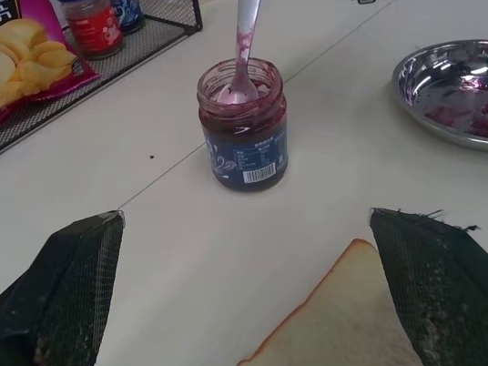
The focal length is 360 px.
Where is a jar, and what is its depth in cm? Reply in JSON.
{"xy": [246, 134], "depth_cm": 22.4}
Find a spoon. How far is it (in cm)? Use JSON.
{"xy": [241, 90], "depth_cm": 22.1}
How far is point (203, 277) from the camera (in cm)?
22.5
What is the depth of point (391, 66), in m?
0.350
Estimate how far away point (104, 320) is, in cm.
8.6
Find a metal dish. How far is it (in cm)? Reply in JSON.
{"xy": [452, 86], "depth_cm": 30.6}
